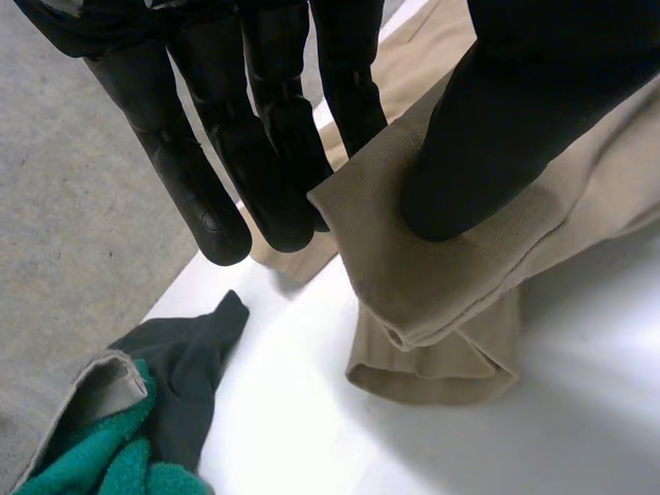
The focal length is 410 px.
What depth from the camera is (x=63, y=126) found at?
1.841ft

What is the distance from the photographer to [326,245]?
1.173ft

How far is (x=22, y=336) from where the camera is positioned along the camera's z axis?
57.1cm

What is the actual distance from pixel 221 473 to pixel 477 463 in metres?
0.177

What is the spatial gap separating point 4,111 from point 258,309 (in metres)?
0.457

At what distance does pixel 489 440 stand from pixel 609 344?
0.214 feet

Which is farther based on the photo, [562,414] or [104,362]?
[104,362]

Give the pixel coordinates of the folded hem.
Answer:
(443, 299)

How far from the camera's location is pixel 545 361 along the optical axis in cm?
18.0

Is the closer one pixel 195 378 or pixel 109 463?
pixel 109 463

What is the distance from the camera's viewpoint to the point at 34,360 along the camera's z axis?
1.908 ft

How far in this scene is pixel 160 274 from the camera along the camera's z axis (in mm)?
652

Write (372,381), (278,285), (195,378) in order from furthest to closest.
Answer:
(278,285) > (195,378) > (372,381)

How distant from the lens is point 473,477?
0.169 metres

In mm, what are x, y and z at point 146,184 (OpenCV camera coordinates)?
(-285, -104, 624)

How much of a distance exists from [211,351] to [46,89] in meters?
0.470

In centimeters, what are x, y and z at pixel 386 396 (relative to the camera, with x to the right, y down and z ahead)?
(3.0, 7.9, 21.9)

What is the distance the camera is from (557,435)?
16.1cm
